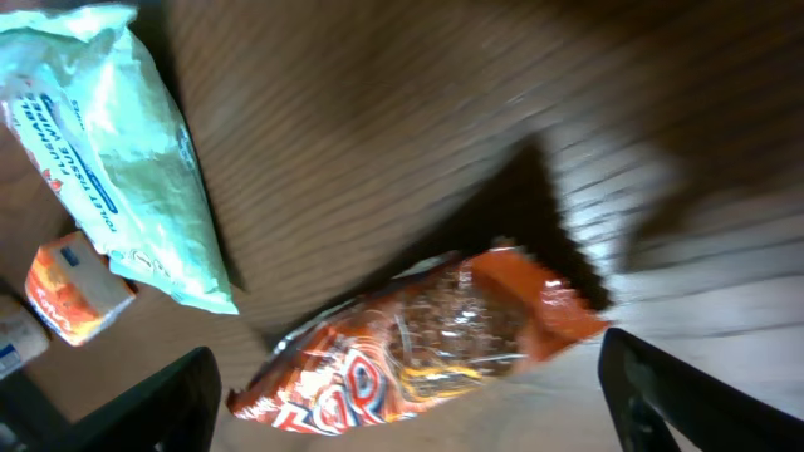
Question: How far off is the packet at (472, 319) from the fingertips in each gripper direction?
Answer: About 0.020 m to the right, 0.004 m up and 0.015 m forward.

